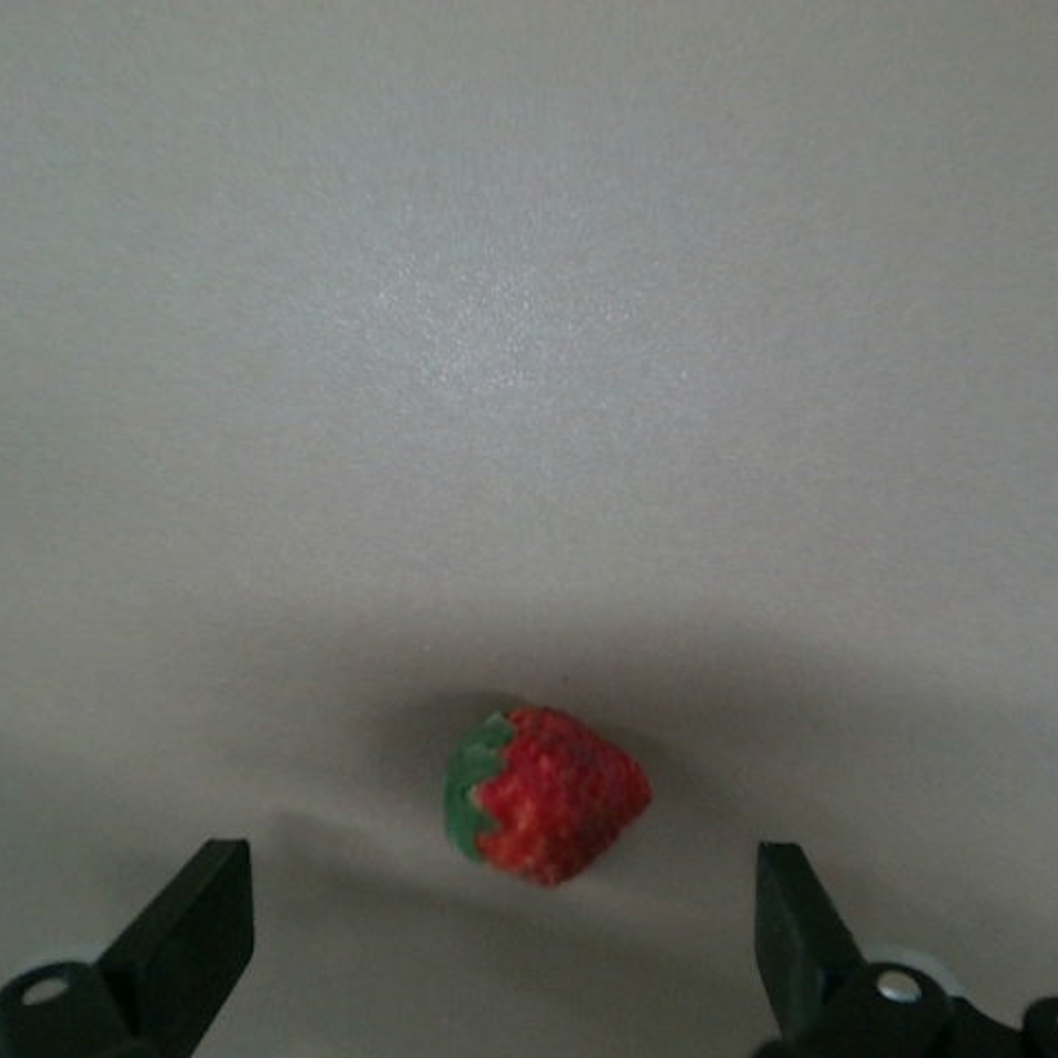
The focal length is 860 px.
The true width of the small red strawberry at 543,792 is 33 mm.
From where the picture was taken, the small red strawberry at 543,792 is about 147 mm away.
